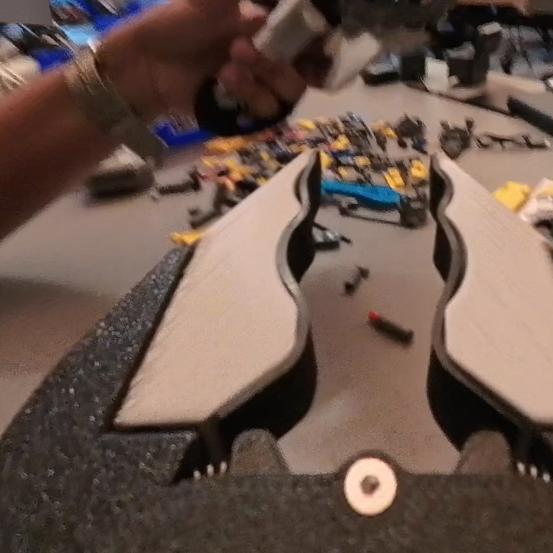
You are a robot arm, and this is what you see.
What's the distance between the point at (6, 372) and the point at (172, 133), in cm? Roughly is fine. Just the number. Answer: 35
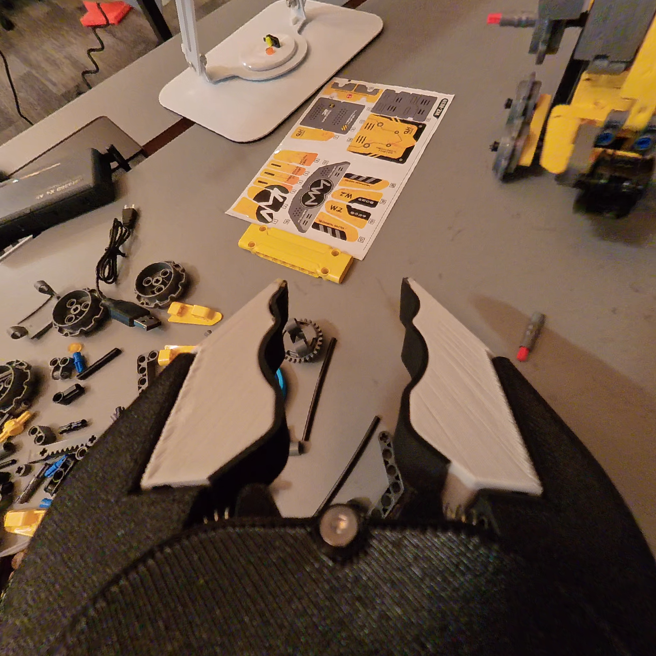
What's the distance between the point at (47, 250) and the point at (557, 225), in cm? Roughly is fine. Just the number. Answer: 41
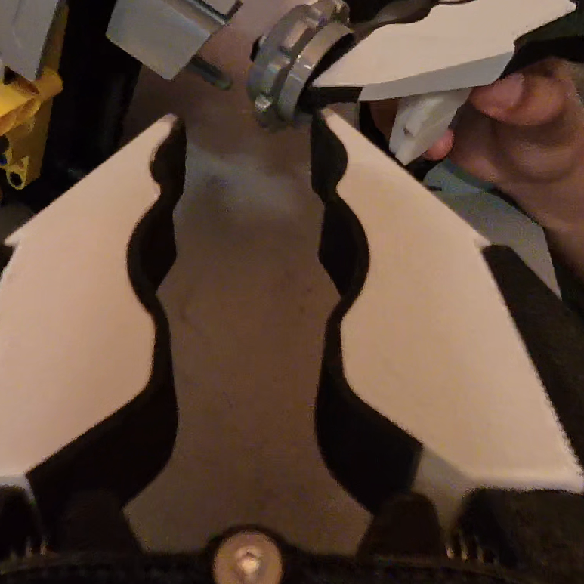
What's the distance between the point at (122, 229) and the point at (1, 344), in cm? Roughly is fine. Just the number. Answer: 3
